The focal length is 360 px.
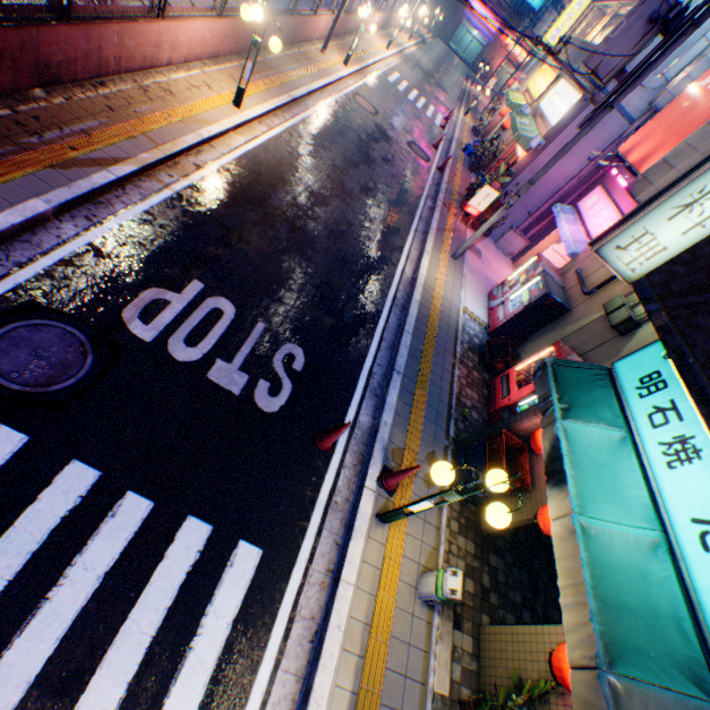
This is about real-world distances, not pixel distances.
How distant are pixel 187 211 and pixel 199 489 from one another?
5374 mm

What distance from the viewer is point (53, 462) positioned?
408cm

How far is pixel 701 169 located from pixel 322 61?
15.4m

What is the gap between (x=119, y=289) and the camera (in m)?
5.58

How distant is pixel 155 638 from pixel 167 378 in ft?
10.1

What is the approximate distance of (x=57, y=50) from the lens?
20.6 feet

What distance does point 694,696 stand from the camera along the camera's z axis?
9.29 ft

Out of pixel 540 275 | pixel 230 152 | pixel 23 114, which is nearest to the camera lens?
pixel 23 114

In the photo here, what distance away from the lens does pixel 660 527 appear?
12.4 feet

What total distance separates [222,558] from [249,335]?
11.4 feet

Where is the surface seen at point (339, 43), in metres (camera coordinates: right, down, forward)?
(-0.82, -16.28, 19.04)

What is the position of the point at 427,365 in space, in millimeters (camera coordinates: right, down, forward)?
(1711, 241, 8516)

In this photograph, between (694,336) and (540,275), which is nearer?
(694,336)

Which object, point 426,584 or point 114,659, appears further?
point 426,584

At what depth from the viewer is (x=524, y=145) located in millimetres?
14758

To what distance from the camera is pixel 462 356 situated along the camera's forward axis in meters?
9.66

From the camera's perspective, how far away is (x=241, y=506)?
193 inches

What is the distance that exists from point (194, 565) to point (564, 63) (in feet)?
81.6

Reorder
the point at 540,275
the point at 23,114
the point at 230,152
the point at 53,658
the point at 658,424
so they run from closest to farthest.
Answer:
the point at 53,658 → the point at 658,424 → the point at 23,114 → the point at 230,152 → the point at 540,275

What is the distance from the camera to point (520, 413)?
670cm

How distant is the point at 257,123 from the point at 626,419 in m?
11.4

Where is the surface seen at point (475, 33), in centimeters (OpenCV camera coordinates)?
(1685, -4506, 5086)

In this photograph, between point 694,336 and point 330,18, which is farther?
point 330,18
